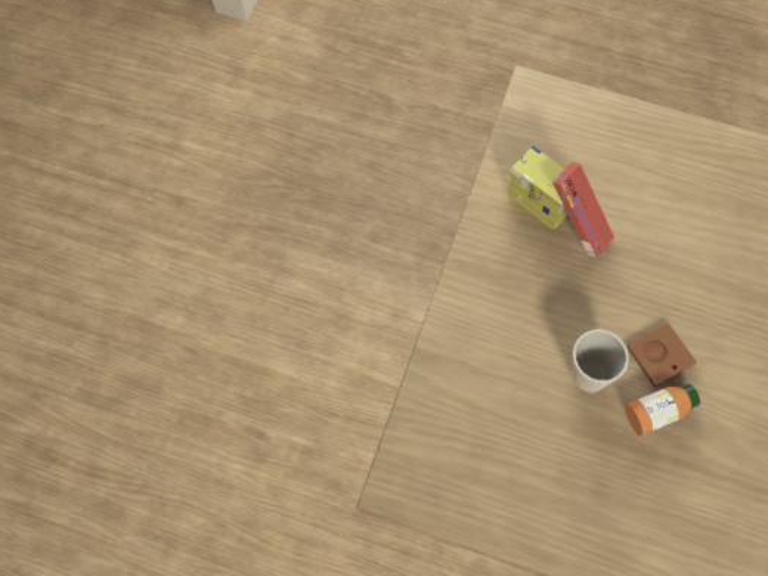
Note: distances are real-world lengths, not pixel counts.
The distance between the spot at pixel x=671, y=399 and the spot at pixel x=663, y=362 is 6.6cm.
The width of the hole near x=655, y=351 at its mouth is 3.2cm.
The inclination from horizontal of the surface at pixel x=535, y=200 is 90 deg.
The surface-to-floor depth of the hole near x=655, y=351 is 0.6cm.
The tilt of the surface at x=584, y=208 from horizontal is 54 deg.
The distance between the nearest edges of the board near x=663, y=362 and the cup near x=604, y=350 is 3.8cm.
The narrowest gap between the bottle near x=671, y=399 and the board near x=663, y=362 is 1.1cm.
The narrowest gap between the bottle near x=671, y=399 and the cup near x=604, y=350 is 3.4cm.
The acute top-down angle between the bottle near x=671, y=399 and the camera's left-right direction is 21 deg.
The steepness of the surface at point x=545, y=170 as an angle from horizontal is 0 deg.
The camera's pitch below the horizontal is 68 deg.
